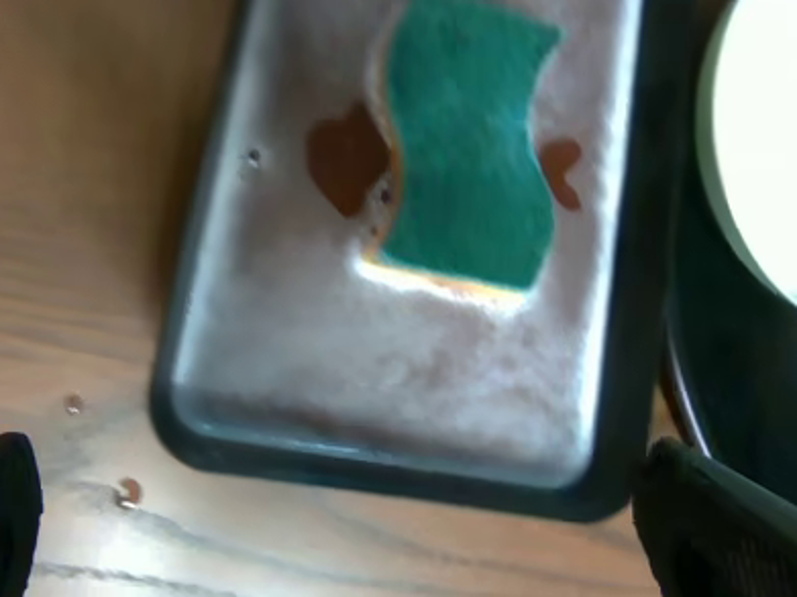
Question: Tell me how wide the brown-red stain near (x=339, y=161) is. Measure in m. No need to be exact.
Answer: Looks like 0.03 m.

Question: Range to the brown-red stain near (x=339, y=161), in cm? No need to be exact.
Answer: About 27 cm from the camera.

